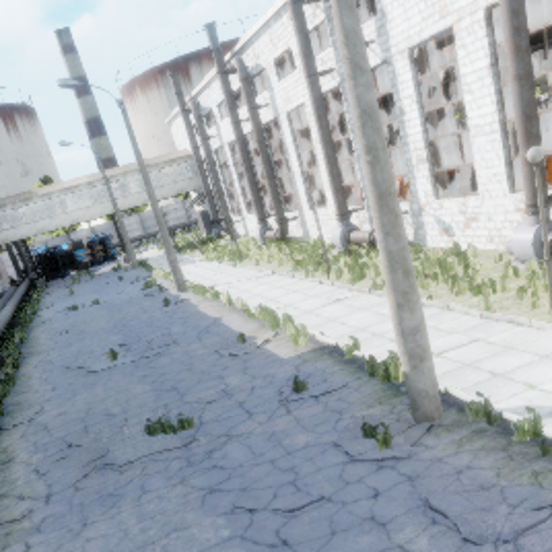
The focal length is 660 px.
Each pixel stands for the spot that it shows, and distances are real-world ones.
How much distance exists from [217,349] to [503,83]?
1191 cm

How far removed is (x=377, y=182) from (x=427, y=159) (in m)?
16.3

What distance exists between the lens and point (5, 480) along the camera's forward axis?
42.9 feet

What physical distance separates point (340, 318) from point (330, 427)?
7971mm

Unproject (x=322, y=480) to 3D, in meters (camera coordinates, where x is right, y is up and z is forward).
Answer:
(0.69, -3.04, 9.32)

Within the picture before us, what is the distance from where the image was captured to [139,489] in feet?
35.5

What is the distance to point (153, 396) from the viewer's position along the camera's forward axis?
641 inches

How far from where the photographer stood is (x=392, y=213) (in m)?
9.92

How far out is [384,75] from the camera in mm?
64113

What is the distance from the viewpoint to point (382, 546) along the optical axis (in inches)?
285

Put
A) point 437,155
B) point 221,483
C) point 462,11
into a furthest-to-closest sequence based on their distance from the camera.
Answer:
point 437,155 → point 462,11 → point 221,483

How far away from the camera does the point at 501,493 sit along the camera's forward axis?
7710mm

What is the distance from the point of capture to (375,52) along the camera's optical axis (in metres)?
27.0

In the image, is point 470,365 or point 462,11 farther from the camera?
point 462,11

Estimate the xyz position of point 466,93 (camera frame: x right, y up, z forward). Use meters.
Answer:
(6.01, 5.43, 22.21)

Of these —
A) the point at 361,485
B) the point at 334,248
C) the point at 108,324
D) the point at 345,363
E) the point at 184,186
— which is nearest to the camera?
the point at 361,485

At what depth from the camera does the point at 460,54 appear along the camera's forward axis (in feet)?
72.4

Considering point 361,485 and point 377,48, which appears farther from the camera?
point 377,48

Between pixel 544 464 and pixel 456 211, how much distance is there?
17.1m

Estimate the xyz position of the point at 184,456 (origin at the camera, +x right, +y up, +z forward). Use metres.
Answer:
(-1.69, -3.35, 11.77)

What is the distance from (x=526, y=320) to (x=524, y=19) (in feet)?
26.5

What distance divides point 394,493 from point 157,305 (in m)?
24.0

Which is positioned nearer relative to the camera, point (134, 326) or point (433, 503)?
point (433, 503)
